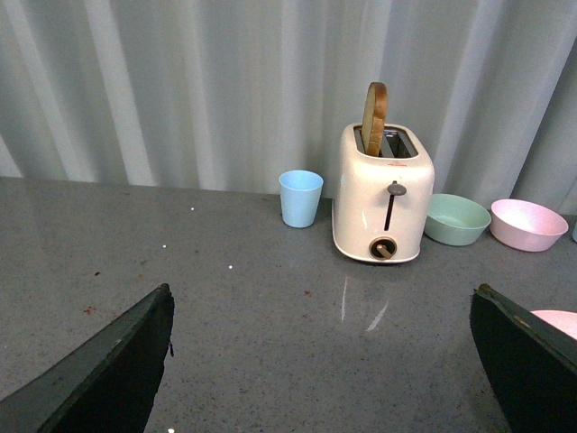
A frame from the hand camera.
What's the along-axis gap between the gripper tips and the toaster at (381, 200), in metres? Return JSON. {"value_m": 0.367}
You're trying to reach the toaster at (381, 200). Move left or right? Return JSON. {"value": "right"}
